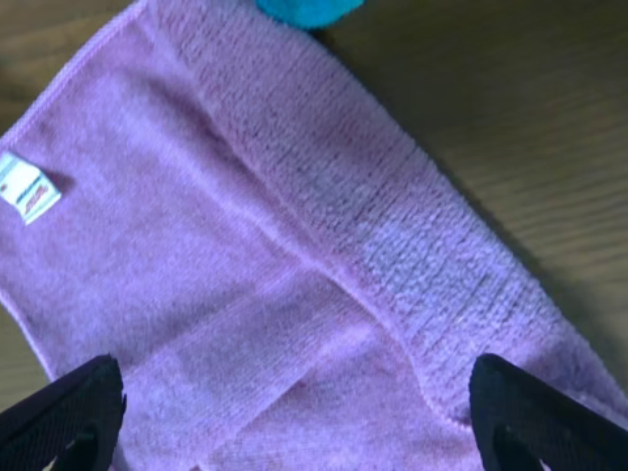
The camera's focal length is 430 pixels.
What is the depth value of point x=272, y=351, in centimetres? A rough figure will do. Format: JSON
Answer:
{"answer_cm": 19}
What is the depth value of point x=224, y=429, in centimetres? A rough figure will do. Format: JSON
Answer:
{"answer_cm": 19}
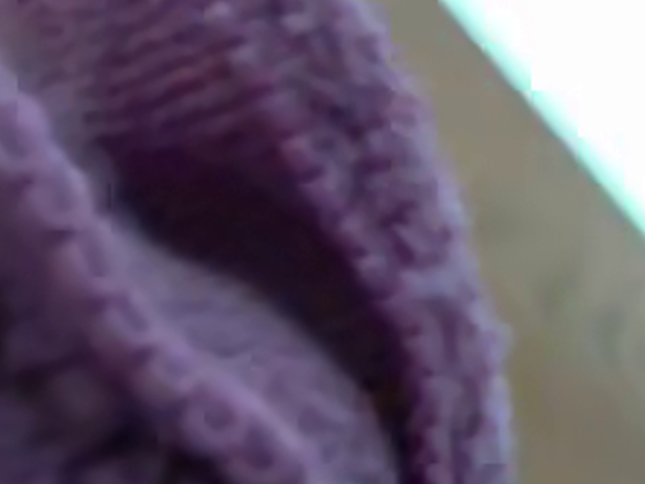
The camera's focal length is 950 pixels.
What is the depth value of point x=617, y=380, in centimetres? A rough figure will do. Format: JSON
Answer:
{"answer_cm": 63}
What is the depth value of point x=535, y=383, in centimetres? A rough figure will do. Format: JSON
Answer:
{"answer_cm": 53}
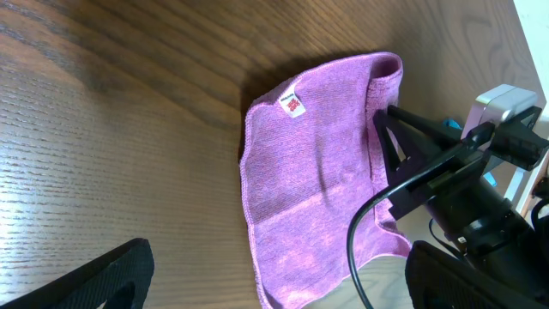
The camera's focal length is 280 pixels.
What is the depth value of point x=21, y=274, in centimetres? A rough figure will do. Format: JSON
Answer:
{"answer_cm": 17}
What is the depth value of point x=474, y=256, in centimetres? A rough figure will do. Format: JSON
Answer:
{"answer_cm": 22}
